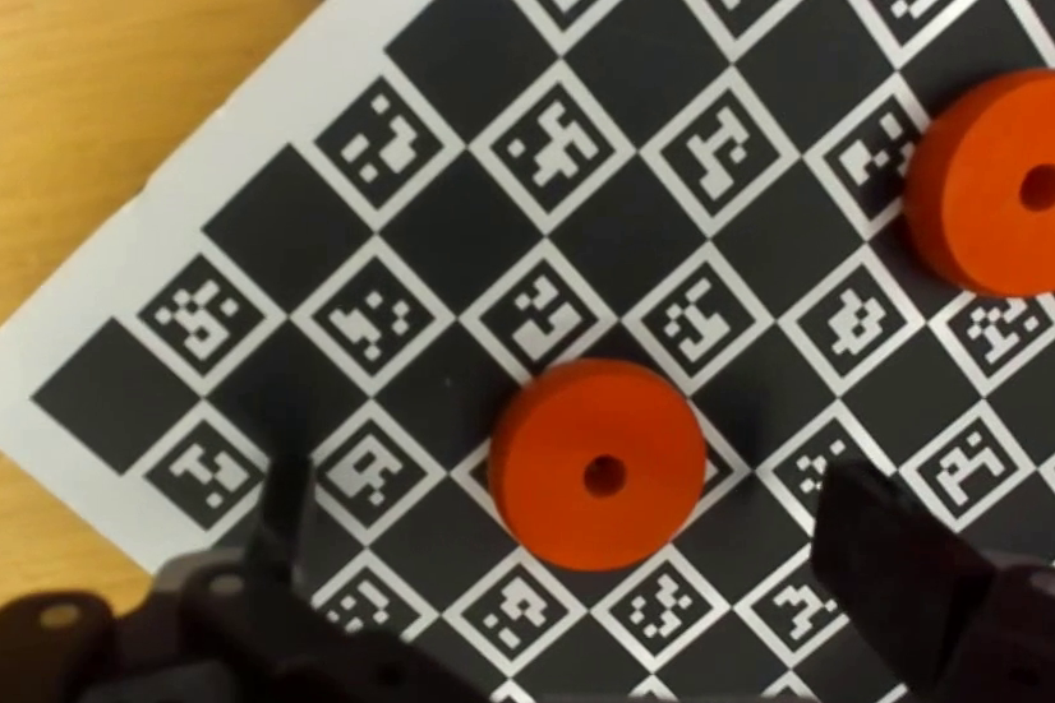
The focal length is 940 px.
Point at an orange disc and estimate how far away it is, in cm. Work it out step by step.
Position in the image: (595, 442)
Endpoints: (489, 465), (705, 465)
Apparent size = 705 − 489 = 216 px
True size ≈ 3.7 cm
Depth = focal length × true size ÷ apparent size = 940 × 3.7 ÷ 216 = 16.1 cm
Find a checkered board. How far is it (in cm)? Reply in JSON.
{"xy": [549, 163], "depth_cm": 15.2}
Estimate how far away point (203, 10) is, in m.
0.161
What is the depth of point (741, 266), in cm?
16.0
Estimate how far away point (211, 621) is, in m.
0.108
